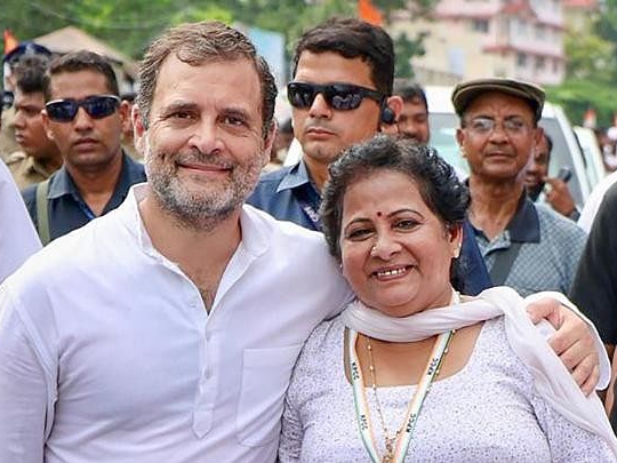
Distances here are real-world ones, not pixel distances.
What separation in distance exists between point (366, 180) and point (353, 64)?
5.24ft

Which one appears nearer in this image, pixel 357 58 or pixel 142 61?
pixel 142 61

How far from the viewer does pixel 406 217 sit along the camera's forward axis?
3.88 metres

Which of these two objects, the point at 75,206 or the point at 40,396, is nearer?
the point at 40,396

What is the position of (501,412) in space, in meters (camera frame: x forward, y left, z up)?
(3.66, -0.48, -0.45)

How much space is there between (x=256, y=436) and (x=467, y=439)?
0.53 meters

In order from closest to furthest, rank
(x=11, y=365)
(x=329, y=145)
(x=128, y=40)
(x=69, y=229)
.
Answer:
(x=11, y=365) < (x=329, y=145) < (x=69, y=229) < (x=128, y=40)

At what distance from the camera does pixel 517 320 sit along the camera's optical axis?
3791 mm

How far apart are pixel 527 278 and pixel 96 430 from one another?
3.04m

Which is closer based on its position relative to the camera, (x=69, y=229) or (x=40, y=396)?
(x=40, y=396)

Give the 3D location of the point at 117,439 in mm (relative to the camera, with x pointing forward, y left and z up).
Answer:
(3568, 465, -505)

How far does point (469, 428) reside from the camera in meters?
3.63

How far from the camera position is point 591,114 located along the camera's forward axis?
3180cm

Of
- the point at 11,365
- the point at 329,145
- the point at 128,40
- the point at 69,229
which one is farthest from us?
the point at 128,40

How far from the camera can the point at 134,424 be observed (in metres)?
3.55

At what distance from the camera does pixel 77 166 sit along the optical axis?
6499mm

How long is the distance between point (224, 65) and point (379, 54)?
195 centimetres

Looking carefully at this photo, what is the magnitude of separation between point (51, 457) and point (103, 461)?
0.55 ft

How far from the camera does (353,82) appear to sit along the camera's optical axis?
5.44 m

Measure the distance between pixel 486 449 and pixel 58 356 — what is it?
1065mm

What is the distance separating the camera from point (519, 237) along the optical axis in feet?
20.9

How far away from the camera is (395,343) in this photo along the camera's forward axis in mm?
3876

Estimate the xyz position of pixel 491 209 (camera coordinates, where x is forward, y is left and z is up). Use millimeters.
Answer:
(6633, -825, 98)
